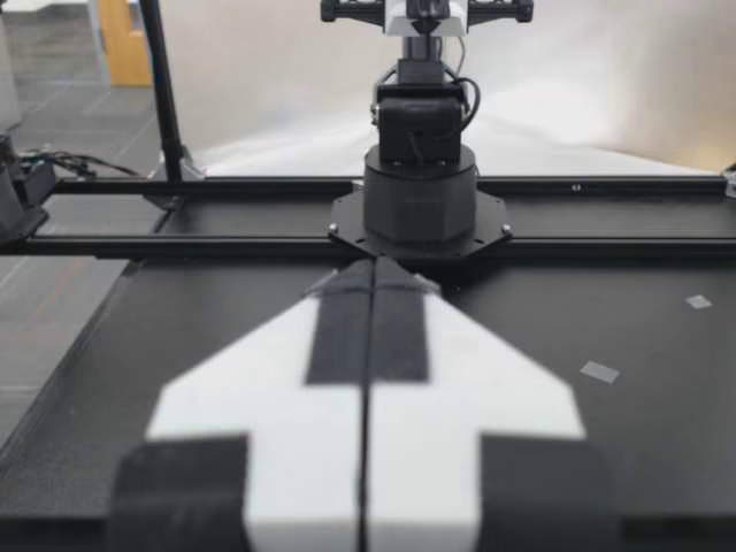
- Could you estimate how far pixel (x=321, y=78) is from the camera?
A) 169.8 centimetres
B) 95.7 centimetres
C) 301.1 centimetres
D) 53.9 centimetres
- B
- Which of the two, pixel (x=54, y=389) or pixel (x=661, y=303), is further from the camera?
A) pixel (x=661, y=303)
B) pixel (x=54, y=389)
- A
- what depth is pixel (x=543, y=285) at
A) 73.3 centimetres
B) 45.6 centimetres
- A
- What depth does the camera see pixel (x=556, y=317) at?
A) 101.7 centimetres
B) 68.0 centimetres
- B
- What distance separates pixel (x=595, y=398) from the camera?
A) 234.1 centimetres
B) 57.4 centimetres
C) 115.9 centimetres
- B
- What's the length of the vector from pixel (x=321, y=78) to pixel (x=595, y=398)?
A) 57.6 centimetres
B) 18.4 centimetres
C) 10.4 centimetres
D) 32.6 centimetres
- A
